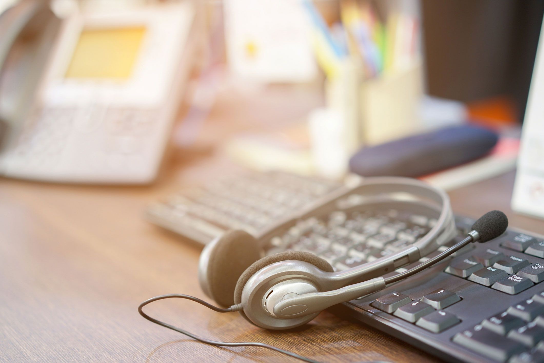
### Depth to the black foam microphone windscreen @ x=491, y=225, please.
40.9 centimeters

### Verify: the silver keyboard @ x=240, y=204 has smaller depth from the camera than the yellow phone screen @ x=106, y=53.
yes

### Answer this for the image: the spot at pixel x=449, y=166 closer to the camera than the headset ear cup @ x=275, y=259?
no

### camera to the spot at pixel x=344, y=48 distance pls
68.5 centimeters

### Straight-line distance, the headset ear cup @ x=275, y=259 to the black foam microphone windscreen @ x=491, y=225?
12.6 centimeters

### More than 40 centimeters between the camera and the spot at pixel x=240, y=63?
yes

